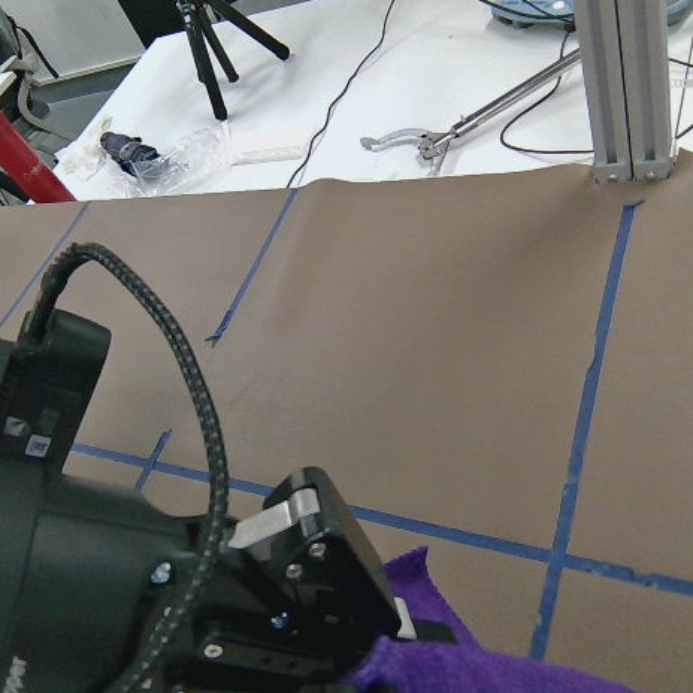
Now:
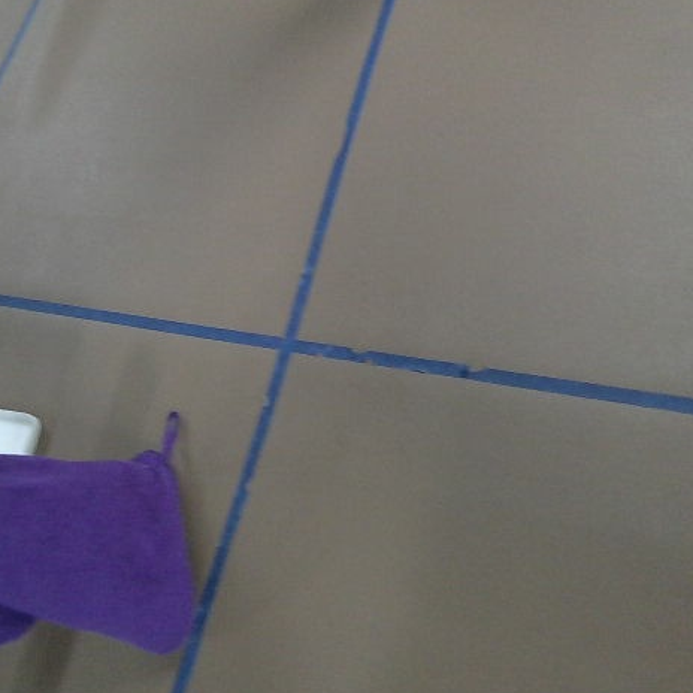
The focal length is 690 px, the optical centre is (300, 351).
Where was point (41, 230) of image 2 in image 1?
[290, 423]
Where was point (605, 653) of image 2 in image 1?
out of view
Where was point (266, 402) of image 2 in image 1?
[539, 619]
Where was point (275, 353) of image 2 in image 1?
[544, 566]
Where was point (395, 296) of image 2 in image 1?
[675, 515]
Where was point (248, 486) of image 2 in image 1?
out of view
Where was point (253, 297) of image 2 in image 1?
[513, 505]
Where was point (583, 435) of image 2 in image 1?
out of view
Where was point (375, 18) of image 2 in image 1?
[617, 238]
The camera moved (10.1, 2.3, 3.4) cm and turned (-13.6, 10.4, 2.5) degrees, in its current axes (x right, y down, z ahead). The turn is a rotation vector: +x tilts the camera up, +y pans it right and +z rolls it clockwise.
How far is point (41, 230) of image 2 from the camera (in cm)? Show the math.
Same point in image 1: (290, 423)
Lens distortion: small
Without the rotation = (290, 423) rotated by (13.6, -10.4, -2.5) degrees = (162, 261)
Parallax in x = 162 − 41 = 121 px
Pixels from centre = 162 − 300 = -138 px
Depth = (focal length × move right − pixels from centre × move ahead) / parallax = (690 × 10.1 − (-138) × 3.4) / 121 = (6969 − (-469.2)) / 121 = 7438.2 / 121 = 61.5 cm
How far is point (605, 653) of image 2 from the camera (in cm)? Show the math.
Same point in image 1: out of view, so can't triangulate
Depth ≈ 37.3 cm
